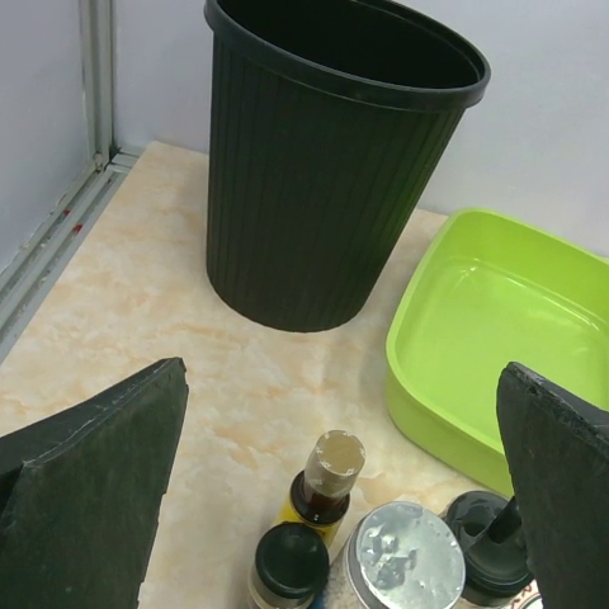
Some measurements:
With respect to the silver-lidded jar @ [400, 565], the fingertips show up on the left side of the frame.
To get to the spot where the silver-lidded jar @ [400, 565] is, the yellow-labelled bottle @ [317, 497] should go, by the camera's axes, 41 mm right, 17 mm down and 44 mm back.
